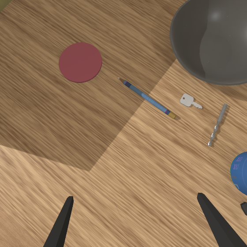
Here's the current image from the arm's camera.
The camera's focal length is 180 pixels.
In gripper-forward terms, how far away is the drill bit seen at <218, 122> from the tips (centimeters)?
21.4
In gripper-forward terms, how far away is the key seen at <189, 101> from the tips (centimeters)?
24.1
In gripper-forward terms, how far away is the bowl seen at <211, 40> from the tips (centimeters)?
30.8
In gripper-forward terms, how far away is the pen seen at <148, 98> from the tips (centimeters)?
24.6
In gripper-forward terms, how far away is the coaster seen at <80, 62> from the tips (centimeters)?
30.3
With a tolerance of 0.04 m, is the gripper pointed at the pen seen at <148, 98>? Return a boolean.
false
